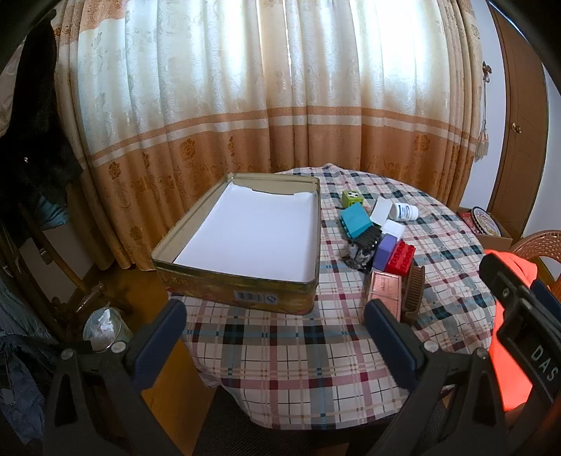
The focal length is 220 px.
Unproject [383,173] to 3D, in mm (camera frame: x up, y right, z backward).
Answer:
(280, 457, -787)

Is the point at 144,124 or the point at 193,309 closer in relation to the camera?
the point at 193,309

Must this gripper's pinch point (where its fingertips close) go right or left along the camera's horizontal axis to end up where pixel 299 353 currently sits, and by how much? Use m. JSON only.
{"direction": "right", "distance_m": 0.025}

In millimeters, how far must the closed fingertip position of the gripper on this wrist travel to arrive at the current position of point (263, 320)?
102

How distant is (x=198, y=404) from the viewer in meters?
0.580

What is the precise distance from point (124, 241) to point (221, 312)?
40.53 inches

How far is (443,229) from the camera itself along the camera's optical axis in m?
0.321

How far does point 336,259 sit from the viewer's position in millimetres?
297

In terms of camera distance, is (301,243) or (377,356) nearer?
(377,356)

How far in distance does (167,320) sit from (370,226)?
288mm

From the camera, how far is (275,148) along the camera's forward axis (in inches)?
28.03

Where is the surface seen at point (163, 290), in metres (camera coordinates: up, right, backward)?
(-0.267, -0.585, -1.006)

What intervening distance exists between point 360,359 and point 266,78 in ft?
2.518

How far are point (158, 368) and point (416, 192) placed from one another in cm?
57.7

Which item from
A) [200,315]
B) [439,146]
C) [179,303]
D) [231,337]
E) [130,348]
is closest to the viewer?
[130,348]

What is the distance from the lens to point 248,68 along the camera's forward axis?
0.539m

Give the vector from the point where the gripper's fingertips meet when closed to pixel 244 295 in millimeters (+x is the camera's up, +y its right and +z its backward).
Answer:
(-22, -31, -86)

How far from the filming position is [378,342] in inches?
3.21

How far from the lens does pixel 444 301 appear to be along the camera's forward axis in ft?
0.676

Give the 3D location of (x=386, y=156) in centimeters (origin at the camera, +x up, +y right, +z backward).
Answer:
(33.7, 45.4, -73.9)

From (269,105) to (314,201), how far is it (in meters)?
0.444

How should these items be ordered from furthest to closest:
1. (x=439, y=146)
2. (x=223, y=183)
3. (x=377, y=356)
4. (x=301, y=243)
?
(x=439, y=146)
(x=223, y=183)
(x=301, y=243)
(x=377, y=356)

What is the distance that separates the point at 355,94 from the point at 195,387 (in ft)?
3.839

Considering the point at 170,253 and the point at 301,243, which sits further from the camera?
the point at 301,243

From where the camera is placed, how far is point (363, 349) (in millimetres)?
179

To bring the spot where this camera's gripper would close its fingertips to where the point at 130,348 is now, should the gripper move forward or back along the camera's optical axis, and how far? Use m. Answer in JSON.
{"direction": "back", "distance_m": 0.070}

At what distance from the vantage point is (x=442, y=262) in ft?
0.854
